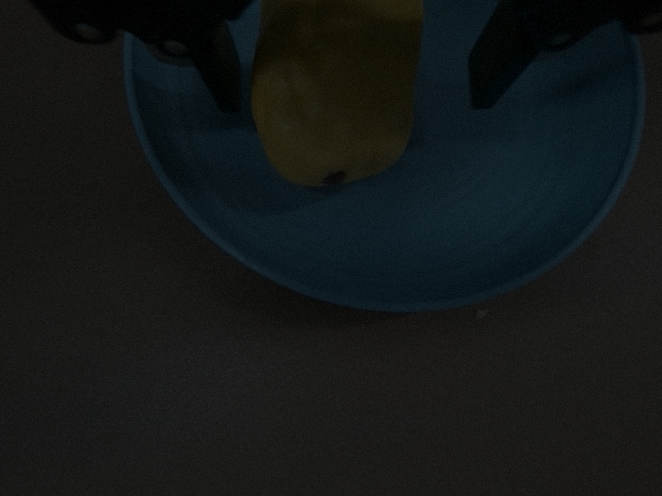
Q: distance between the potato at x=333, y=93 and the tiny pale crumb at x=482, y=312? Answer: 10.1 centimeters
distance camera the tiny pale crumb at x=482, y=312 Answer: 15.9 centimeters, roughly.
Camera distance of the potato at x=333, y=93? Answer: 12.6 centimeters, roughly.
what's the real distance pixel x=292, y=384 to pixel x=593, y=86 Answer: It's about 17.4 centimeters.
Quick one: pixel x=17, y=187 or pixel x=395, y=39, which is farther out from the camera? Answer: Pixel x=17, y=187 is further.
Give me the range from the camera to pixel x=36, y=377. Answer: About 14.2 centimeters from the camera.
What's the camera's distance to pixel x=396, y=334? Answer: I'd estimate 15.5 centimeters.
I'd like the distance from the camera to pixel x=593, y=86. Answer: I'd say 16.7 centimeters.
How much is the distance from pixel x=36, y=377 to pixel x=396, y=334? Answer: I get 13.2 centimeters.
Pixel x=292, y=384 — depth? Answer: It's about 14.8 centimeters away.
